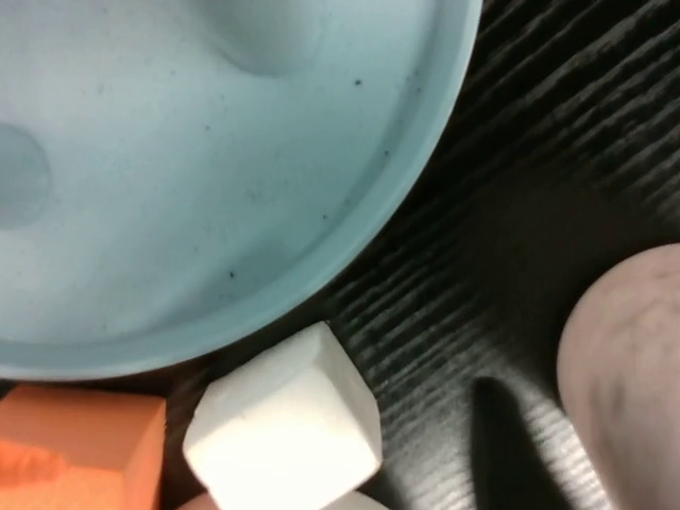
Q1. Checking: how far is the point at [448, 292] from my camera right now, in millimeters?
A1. It's about 155mm away.

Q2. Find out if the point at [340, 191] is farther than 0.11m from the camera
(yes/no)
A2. yes

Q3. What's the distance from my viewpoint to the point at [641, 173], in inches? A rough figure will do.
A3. Maybe 6in.

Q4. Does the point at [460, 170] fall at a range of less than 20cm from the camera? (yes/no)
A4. yes

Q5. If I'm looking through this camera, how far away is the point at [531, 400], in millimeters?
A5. I'd estimate 160mm.

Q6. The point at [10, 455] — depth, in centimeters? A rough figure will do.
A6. Its depth is about 13cm.

